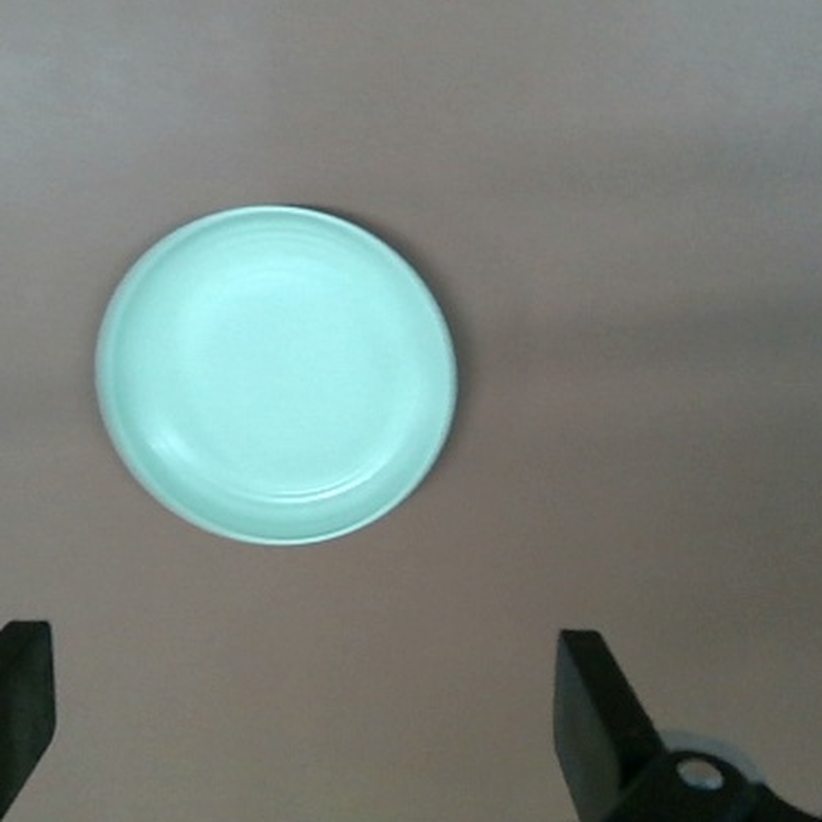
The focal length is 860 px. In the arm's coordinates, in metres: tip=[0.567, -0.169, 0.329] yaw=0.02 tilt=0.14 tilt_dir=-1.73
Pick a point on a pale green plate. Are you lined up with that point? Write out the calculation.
Pale green plate: at (276, 375)
Going straight down, the gripper lands at: (356, 321)
Gap right in the image ≈ -0.048 m
Gap up in the image ≈ -0.032 m
Image right, in the arm's axes = (cos(yaw), sin(yaw)) = (cos(0.02), sin(0.02)) = (1.000, 0.020)
Image up, in the arm's axes = (-sin(yaw), cos(yaw)) = (-0.020, 1.000)
Move = gap right × image right + gap up × image up = -0.048 × (1.000, 0.020) + (-0.032) × (-0.020, 1.000) = (-0.047, -0.033) m
New position = tip + move = (0.567, -0.169) + (-0.047, -0.033) = (0.520, -0.202) m
Distance to move = √((-0.047)² + (-0.033)²) = 0.057 m
Lined up (within 0.02 m)? 0.057 ≥ 0.02, so no
